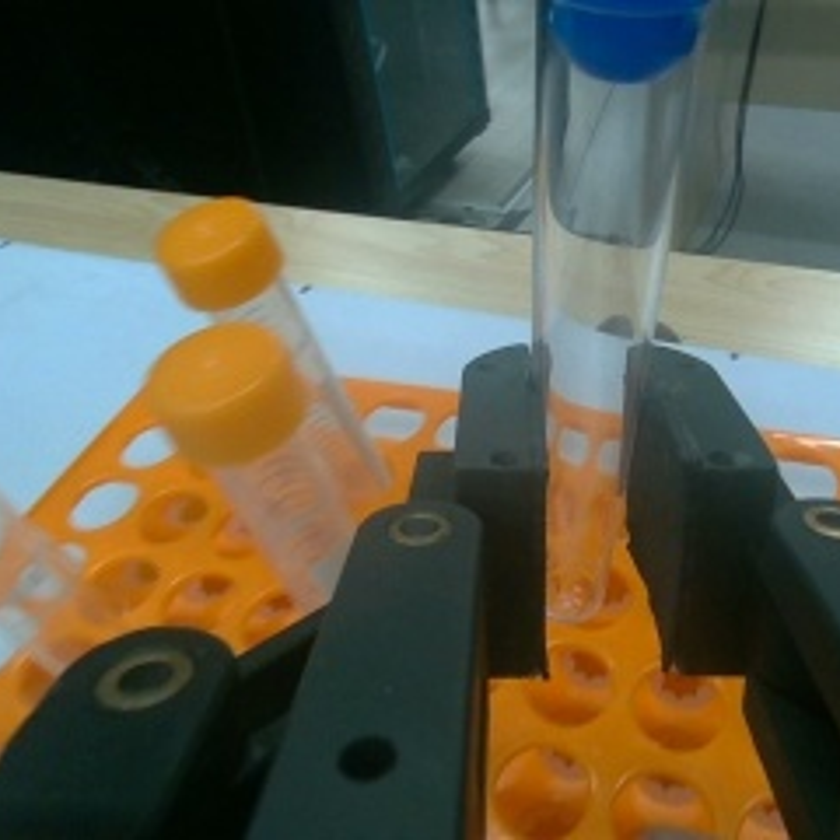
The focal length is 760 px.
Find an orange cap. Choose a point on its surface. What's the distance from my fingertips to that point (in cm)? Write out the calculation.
Where the fingertips would meet: at (587, 464), depth ≈ 11.2 cm
Orange cap: at (222, 257), depth ≈ 13.5 cm
Forward = object depth − fingertip depth = 13.5 − 11.2 = 2.3 cm
Right of the fingertips ≈ -6.3 cm
Down from the fingertips ≈ -3.5 cm
Distance = √(forward² + right² + down²) = √(2.3² + (-6.3)² + (-3.5)²) = 7.6 cm
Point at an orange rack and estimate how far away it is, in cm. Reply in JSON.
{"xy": [624, 761], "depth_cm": 14.6}
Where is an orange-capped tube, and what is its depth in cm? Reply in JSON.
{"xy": [225, 393], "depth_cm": 10.4}
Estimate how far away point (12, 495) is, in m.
0.28
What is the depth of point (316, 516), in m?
0.13
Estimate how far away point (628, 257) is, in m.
0.07
